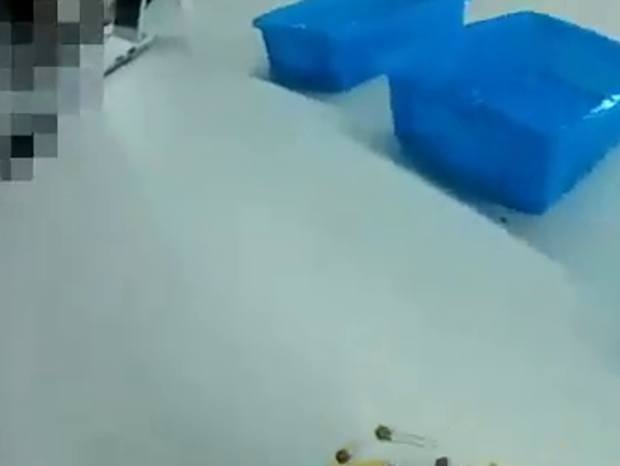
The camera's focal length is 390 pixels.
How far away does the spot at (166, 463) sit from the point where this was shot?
approximately 14.0 centimeters
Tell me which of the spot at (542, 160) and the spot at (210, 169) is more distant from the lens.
the spot at (210, 169)
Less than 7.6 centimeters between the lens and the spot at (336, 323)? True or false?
false
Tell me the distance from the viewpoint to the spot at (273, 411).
approximately 14.5 centimeters
